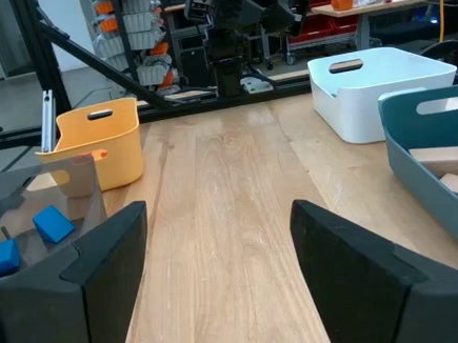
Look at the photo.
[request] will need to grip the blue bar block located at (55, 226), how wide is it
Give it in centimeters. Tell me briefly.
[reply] The width of the blue bar block located at (55, 226) is 4.0 centimeters.
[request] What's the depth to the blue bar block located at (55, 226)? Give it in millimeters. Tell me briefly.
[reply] From the lens, the blue bar block located at (55, 226) is about 378 millimeters away.
